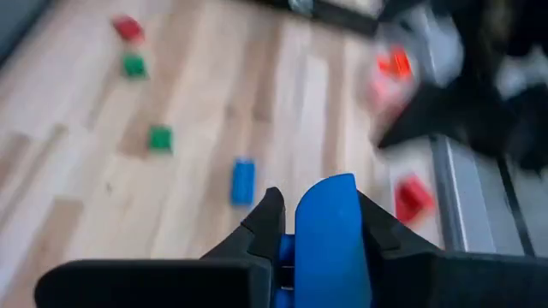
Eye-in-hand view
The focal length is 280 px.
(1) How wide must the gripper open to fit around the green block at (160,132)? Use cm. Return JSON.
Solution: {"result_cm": 3.1}
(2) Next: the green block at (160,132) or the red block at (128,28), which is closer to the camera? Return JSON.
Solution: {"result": "green block"}
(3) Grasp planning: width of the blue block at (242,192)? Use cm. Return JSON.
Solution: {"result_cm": 3.2}
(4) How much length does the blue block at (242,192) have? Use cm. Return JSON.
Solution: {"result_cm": 6.7}
